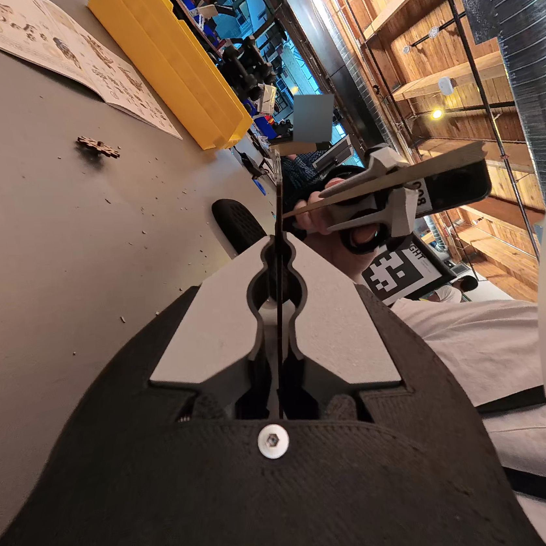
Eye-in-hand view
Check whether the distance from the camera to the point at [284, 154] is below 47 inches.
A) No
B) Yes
A)
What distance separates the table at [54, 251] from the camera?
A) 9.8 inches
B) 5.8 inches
B)
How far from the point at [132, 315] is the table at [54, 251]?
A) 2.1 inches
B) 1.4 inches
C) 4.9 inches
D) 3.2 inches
A)
